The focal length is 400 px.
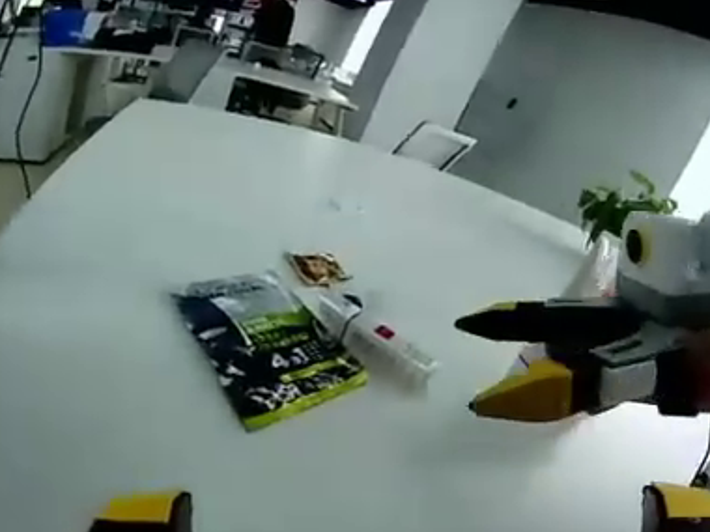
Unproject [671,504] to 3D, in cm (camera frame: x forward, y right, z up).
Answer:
(6.2, 8.0, -6.0)

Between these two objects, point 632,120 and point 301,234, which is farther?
point 632,120

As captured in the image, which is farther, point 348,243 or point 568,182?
point 568,182

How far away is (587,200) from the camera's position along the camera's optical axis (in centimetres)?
104.1

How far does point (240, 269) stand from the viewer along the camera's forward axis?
1.297 feet

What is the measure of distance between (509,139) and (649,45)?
1602mm

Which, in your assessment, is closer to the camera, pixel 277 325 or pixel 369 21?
pixel 277 325

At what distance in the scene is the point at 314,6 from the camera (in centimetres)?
552.0

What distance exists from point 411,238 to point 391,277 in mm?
165

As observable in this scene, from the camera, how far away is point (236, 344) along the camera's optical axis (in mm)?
297

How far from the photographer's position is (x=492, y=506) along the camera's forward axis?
0.234 meters

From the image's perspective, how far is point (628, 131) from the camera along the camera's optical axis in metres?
2.280

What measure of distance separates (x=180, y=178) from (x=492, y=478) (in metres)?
0.552

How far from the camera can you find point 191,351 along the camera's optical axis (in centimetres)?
27.7

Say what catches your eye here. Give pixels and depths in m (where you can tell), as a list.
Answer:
- small white tube (382, 346): 0.325 m
- small brown wrapper (314, 266): 0.452 m
- green potted plant (621, 211)
- white table (92, 260): 0.321 m

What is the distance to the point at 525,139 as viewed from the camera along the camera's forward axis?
3.145 metres

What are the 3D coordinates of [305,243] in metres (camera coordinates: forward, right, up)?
(0.494, -0.063, 0.029)

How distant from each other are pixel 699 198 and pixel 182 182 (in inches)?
110.37
